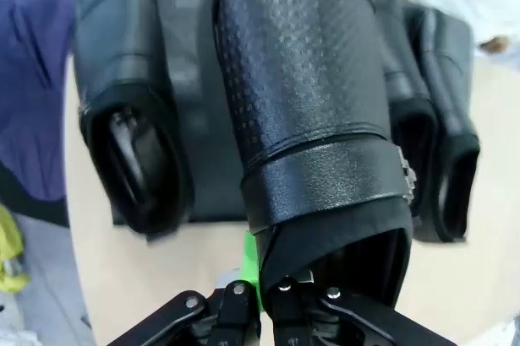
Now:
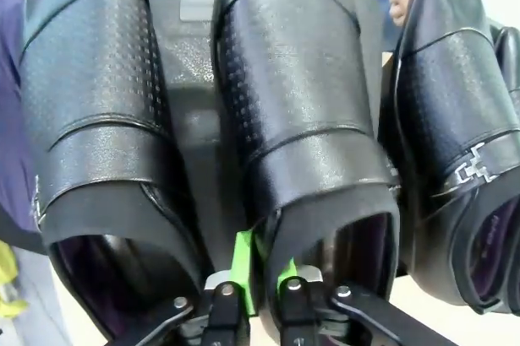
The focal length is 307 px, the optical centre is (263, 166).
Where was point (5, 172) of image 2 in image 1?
[20, 146]
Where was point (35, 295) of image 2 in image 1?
[39, 271]
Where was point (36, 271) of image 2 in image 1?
[41, 247]
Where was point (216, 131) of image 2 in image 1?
[196, 78]
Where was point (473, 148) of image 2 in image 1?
hidden
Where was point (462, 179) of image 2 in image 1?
hidden
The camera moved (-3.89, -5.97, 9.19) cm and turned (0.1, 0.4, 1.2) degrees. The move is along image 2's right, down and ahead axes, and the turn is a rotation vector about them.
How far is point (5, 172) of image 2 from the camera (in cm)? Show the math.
Same point in image 1: (20, 146)
Lens distortion: too large to triangulate
Depth by eye ≈ 61.2 cm
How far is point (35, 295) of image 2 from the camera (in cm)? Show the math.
Same point in image 1: (39, 271)
Lens distortion: too large to triangulate
Depth by eye ≈ 102.1 cm
